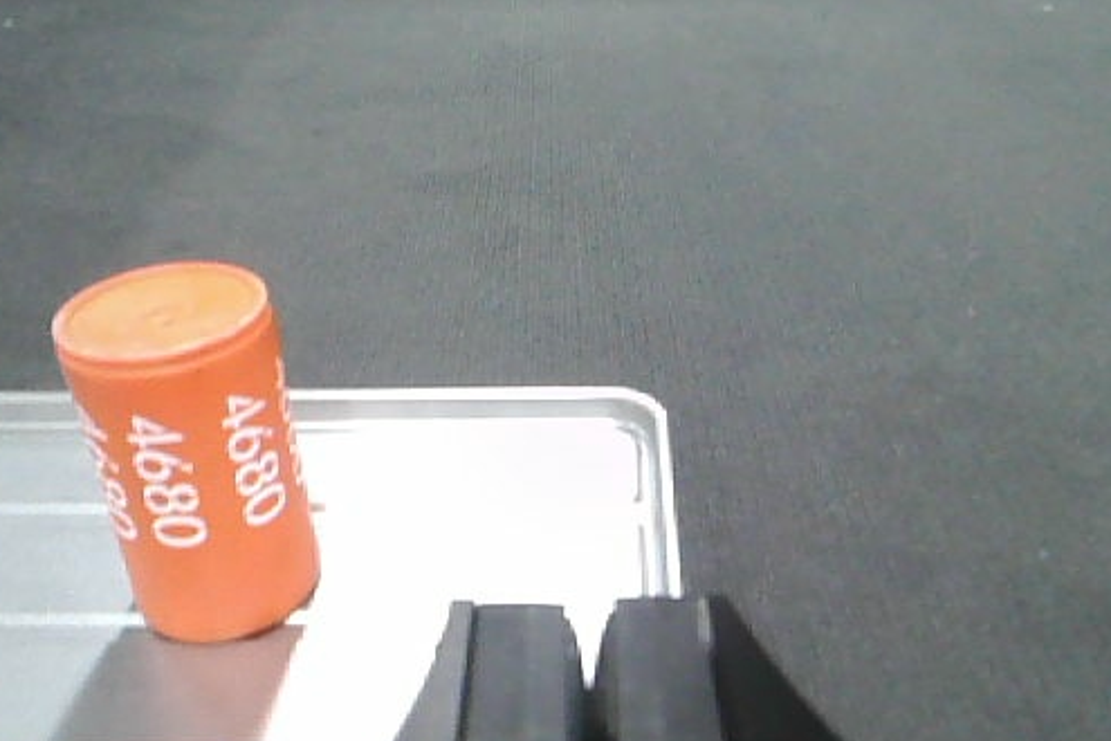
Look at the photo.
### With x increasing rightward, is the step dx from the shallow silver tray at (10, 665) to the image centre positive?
yes

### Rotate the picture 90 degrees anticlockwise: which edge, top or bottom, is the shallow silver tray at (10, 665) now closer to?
bottom

